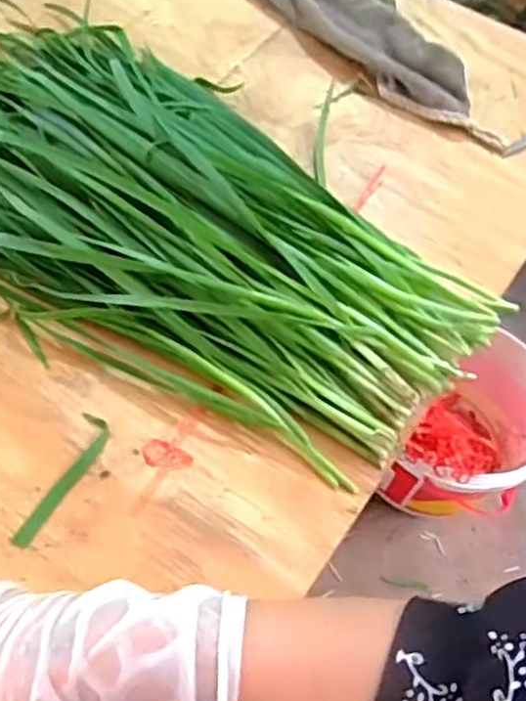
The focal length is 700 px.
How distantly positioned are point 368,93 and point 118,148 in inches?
10.22

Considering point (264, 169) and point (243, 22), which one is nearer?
point (264, 169)

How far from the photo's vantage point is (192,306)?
1.562ft

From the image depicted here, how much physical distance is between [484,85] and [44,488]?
1.765 ft

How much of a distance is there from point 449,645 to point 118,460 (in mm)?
258

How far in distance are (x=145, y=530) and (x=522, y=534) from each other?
754mm

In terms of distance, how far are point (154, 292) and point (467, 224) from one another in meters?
0.273

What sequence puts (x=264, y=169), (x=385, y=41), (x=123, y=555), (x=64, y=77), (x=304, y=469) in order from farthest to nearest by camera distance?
(x=385, y=41)
(x=64, y=77)
(x=264, y=169)
(x=304, y=469)
(x=123, y=555)

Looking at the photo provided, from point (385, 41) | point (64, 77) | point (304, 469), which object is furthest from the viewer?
point (385, 41)

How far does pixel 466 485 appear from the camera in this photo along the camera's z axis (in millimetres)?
1010

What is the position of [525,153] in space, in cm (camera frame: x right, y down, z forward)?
(22.6, -16.8, 63.5)

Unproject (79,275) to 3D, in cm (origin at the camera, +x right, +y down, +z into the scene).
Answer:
(-13.0, -5.2, 49.9)

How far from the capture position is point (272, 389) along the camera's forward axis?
46.2 cm

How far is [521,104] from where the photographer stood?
0.674 metres

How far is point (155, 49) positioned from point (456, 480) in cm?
68.7

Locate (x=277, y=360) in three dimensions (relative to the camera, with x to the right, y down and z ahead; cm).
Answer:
(0.9, 0.7, 46.3)

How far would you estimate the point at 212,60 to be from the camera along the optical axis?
67.6 cm

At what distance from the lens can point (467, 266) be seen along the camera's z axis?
1.869 feet

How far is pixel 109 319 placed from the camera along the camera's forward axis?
48.5cm

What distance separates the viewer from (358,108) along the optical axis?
65.7cm

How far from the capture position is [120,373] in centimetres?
47.4

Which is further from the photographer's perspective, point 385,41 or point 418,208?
point 385,41

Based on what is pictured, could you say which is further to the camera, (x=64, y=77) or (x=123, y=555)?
(x=64, y=77)
